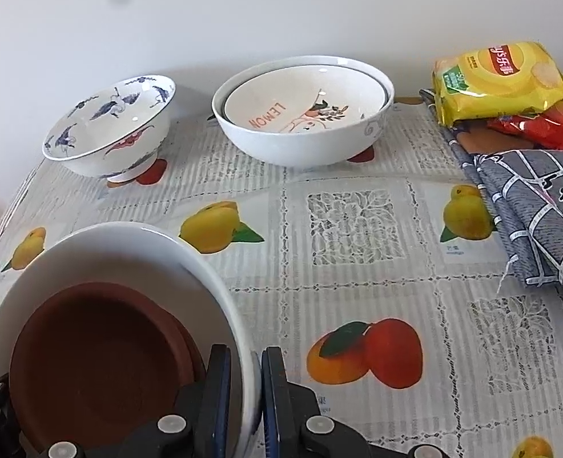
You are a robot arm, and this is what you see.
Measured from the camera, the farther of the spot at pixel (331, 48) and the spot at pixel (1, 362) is the spot at pixel (331, 48).
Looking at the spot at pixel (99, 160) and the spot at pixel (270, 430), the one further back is the spot at pixel (99, 160).
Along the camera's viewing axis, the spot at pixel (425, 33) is 0.409 m out.
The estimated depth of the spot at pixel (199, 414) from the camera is 0.078 m.
